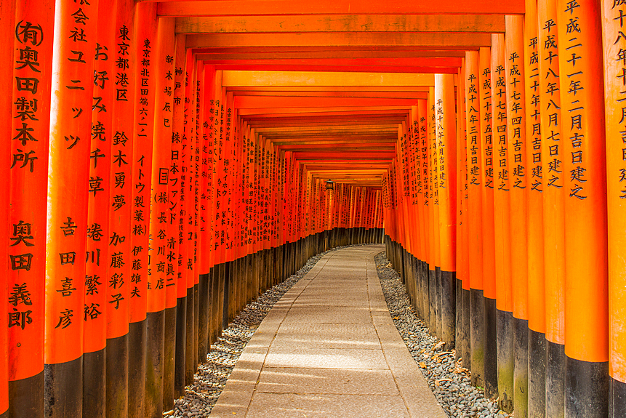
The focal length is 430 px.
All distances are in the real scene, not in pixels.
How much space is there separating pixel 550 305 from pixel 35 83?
11.1ft

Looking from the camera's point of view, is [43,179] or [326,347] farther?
[326,347]

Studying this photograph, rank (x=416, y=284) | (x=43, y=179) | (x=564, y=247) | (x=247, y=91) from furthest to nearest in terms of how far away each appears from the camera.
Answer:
(x=416, y=284)
(x=247, y=91)
(x=564, y=247)
(x=43, y=179)

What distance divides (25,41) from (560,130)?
10.4 feet

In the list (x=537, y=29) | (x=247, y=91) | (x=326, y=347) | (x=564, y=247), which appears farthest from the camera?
(x=247, y=91)

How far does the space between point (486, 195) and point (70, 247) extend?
375cm

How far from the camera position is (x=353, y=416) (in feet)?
12.3

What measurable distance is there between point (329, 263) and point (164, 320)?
12.8 metres

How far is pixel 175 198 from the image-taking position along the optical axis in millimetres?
4171

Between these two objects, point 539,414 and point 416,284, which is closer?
point 539,414

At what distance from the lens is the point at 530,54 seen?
3.40 m

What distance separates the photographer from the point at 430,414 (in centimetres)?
376

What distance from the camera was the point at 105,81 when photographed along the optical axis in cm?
297

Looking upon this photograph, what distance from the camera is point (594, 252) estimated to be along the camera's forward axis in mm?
2545

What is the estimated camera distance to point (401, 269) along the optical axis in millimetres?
11914

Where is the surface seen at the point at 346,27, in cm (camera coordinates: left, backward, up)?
(-32, -412, 173)

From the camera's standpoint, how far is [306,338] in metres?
6.29

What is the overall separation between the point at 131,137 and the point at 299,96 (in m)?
3.99

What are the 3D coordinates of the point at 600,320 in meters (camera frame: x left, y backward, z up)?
(-1.68, -2.52, -0.65)

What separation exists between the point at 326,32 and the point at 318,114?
3.83 m

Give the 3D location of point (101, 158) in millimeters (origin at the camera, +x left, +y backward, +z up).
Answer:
(1429, -2943, 339)

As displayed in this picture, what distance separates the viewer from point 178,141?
419 cm
